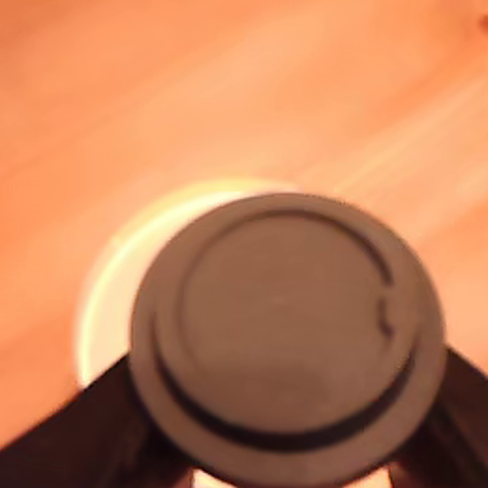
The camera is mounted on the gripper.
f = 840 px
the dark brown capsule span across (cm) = 3.3
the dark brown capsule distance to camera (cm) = 9.0
